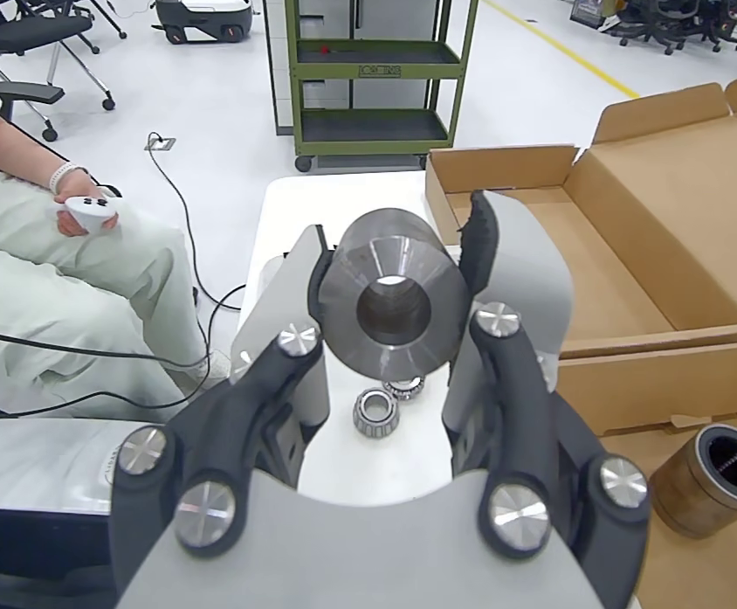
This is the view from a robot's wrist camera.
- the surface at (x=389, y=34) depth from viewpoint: 153.2 centimetres
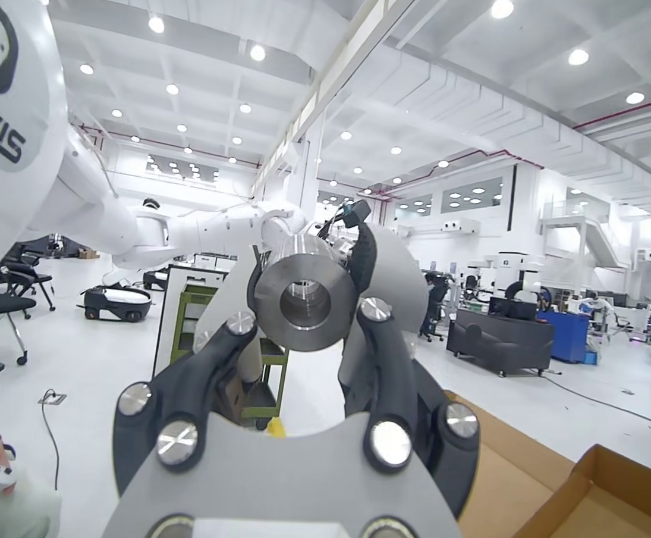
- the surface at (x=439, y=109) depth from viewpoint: 343.6 centimetres
